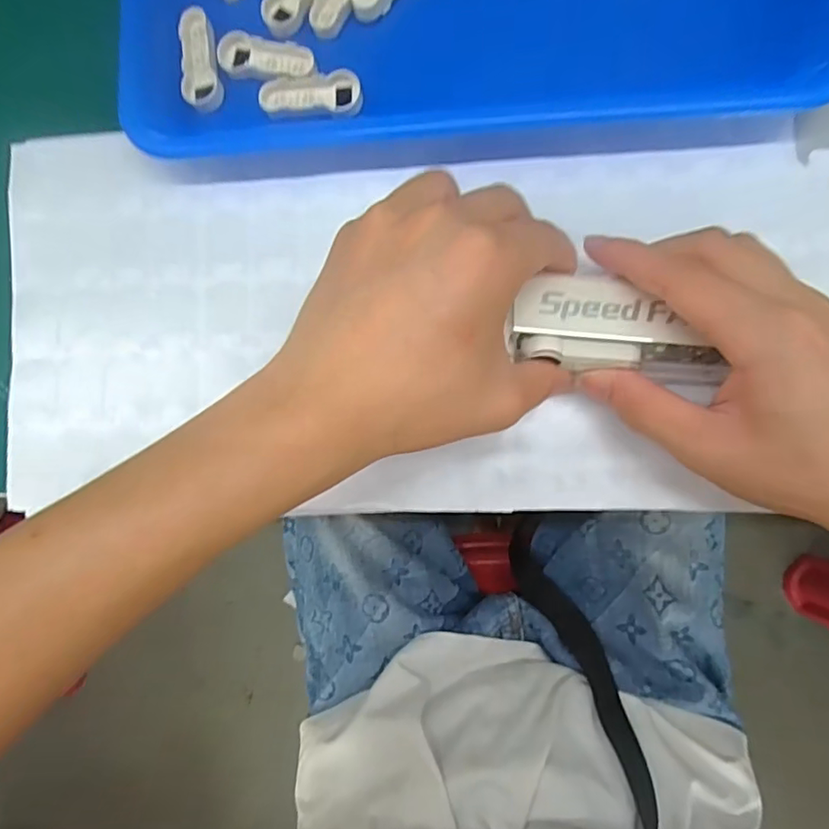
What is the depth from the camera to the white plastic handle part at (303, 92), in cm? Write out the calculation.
Opposite edges: (258, 92), (361, 92)
Actual span across the line of sight: about 5.1 cm
Apparent span = 361 - 258 = 103 px
Focal length: about 560 px
Distance = focal length * actual span / apparent span = 560 * 5.1 / 103 = 27.7 cm
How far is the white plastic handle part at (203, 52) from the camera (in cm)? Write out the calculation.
Opposite edges: (199, 6), (203, 109)
Actual span across the line of sight: about 5.3 cm
Apparent span = sqrt((203 - 199)^2 + (109 - 6)^2) = 103 px
Distance = focal length * actual span / apparent span = 560 * 5.3 / 103 = 28.8 cm
